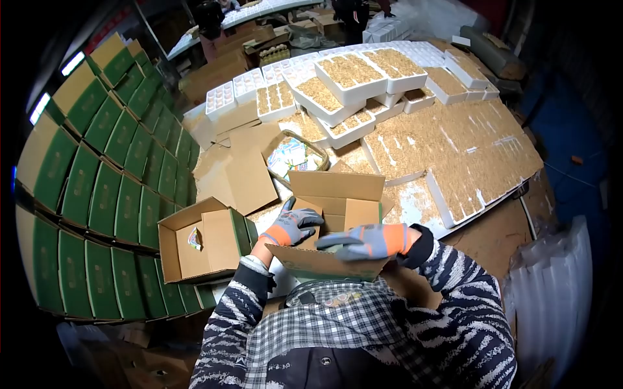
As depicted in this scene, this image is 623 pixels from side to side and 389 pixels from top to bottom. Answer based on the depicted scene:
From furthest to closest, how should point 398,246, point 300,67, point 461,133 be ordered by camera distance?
point 300,67 → point 461,133 → point 398,246

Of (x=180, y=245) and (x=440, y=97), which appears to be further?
(x=440, y=97)

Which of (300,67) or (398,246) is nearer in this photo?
(398,246)

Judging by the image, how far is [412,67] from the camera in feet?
1.922

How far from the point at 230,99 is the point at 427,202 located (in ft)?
3.604

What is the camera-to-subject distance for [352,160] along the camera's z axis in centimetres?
78.6

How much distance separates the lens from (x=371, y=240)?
32.6 centimetres

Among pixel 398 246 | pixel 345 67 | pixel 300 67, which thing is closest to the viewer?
pixel 398 246

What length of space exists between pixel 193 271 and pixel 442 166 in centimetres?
93.6

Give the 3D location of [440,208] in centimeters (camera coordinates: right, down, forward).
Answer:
(45.3, 6.1, 64.8)

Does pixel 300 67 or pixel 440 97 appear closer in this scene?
pixel 440 97

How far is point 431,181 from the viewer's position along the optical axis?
665 millimetres

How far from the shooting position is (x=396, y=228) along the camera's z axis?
13.20 inches

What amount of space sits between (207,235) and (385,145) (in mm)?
684

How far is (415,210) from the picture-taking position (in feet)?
2.251

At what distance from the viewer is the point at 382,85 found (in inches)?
23.43

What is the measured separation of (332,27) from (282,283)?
264.5 cm

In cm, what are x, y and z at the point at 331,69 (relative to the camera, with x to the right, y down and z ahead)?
(4.0, -44.0, 61.5)

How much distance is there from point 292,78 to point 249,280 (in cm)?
88.4

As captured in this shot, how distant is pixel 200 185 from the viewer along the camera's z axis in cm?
78.1

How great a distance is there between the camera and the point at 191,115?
40.04 inches

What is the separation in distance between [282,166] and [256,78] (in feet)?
2.117

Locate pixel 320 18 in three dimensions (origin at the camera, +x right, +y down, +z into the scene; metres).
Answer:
(0.006, -2.121, 1.740)
